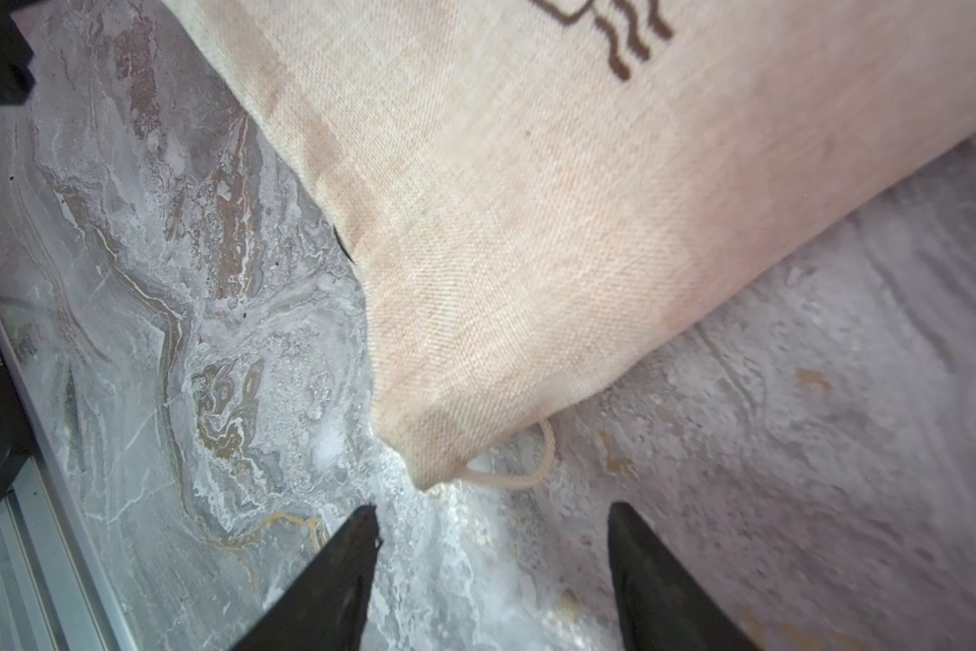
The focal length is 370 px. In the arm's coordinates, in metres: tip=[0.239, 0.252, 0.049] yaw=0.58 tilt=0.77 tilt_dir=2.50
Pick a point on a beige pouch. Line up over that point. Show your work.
Beige pouch: at (561, 161)
Where the gripper would land: (524, 496)
Offset right in the picture ~ 0.023 m
Offset up in the picture ~ 0.090 m
Picture right, in the arm's axes = (cos(yaw), sin(yaw)) = (cos(0.58), sin(0.58)) = (0.836, 0.548)
Picture up, in the arm's axes = (-sin(yaw), cos(yaw)) = (-0.548, 0.836)
Move = offset right * picture right + offset up * picture up = 0.023 * (0.836, 0.548) + 0.090 * (-0.548, 0.836) = (-0.030, 0.088) m
New position = tip + move = (0.239, 0.252) + (-0.030, 0.088) = (0.209, 0.340) m
Length of the move = sqrt((-0.030)**2 + 0.088**2) = 0.093 m
Lined up to begin with (within 0.02 m)? 0.093 >= 0.02, so no
